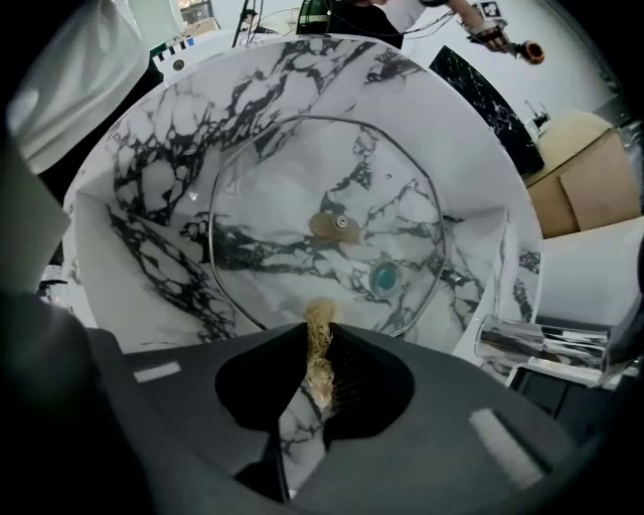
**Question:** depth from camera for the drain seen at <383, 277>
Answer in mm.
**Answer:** 232 mm

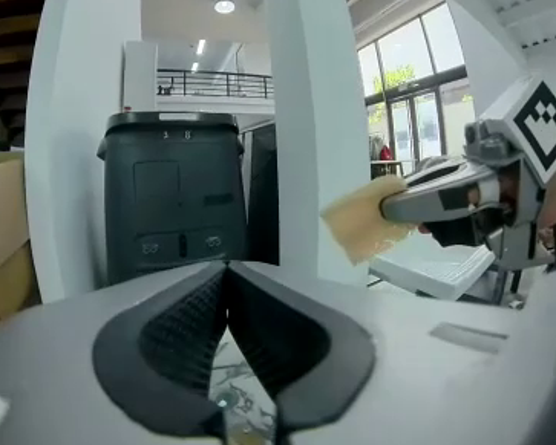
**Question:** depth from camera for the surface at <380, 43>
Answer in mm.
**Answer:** 5257 mm

